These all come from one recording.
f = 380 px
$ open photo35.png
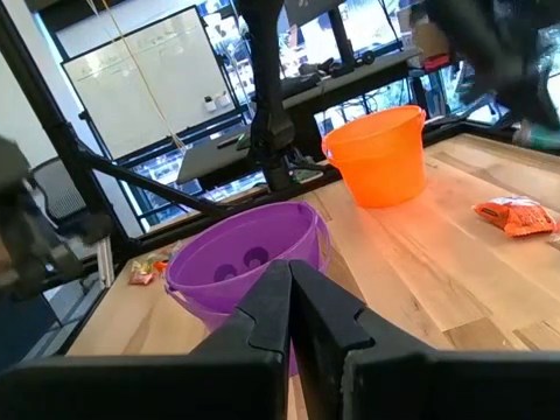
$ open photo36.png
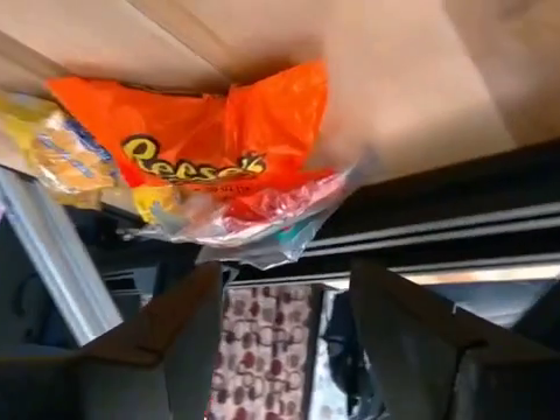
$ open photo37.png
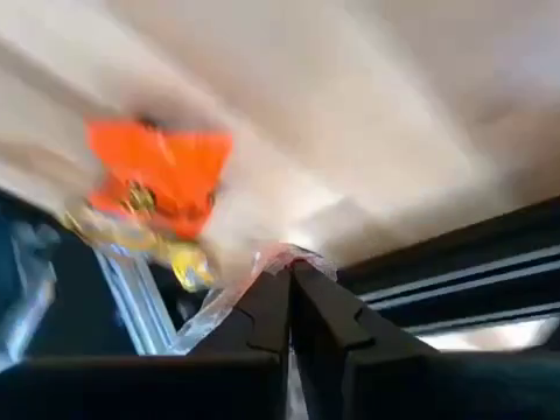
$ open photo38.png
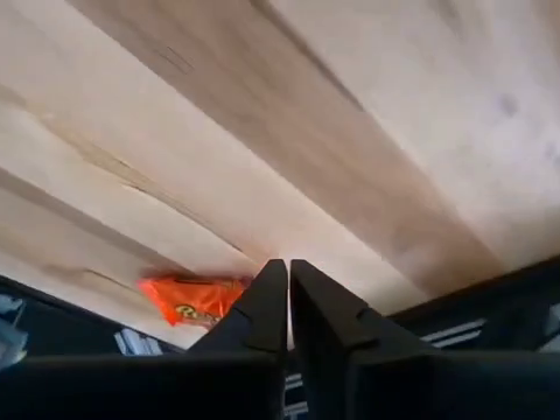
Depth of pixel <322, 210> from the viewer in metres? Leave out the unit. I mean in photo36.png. 0.15
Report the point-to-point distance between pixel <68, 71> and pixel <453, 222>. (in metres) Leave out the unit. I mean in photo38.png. 0.17
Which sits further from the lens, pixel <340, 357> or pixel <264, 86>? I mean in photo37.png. pixel <264, 86>
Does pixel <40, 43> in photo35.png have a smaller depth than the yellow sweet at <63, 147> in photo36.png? no
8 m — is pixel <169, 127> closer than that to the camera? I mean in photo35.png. yes
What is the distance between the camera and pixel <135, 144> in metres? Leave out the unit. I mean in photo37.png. 0.13
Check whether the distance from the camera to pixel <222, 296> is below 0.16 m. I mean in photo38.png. no
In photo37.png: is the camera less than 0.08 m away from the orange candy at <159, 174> no
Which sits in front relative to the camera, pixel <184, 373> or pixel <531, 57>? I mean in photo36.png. pixel <184, 373>
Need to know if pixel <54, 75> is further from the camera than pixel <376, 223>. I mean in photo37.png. no
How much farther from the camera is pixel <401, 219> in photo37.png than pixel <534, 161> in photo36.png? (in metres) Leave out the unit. 0.06
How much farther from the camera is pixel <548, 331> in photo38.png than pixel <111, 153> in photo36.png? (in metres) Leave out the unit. 0.08
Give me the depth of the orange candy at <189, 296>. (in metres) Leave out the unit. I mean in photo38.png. 0.22
